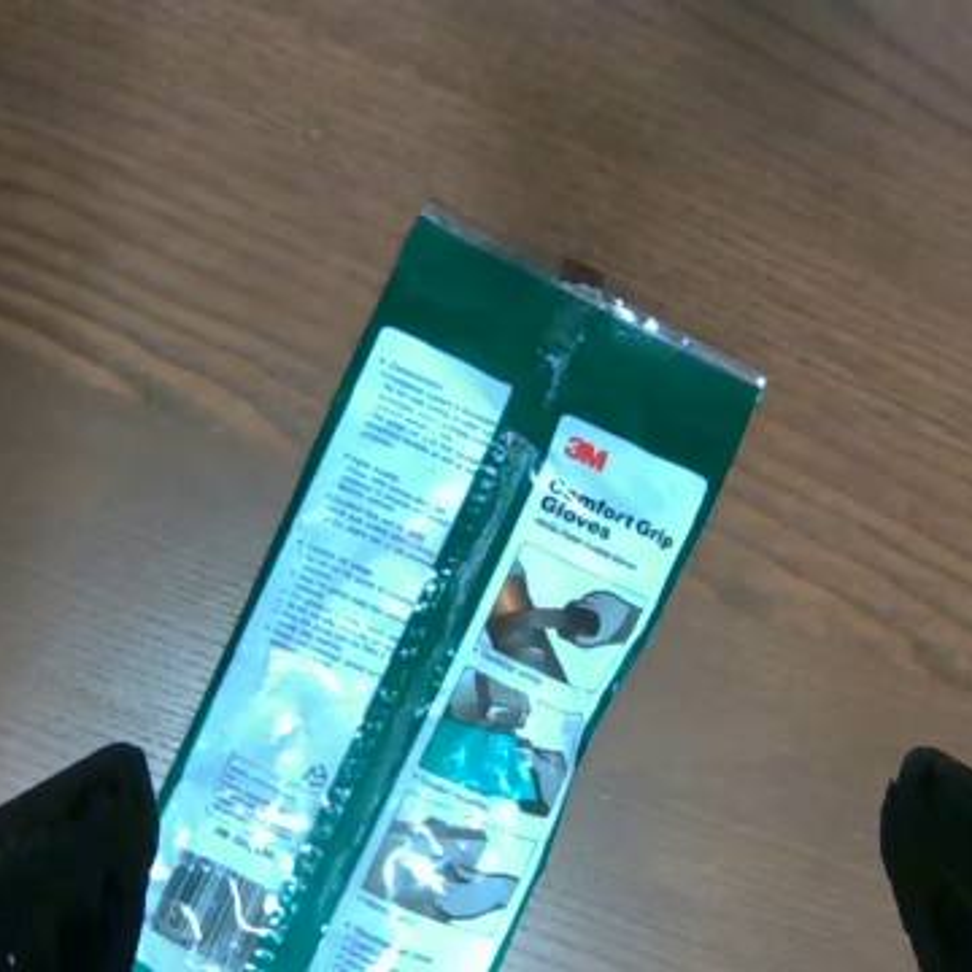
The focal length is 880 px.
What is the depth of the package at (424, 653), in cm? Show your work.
Real size ~ 12.9 cm
Endpoints: (259, 580), (592, 729)
Apparent size = sqrt((592 - 259)**2 + (729 - 580)**2) = 365 px
Depth = focal length * real size / apparent size = 880 * 12.9 / 365 = 31.1 cm
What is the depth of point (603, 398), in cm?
31.1
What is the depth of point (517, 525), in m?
0.306
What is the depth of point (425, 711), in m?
0.306
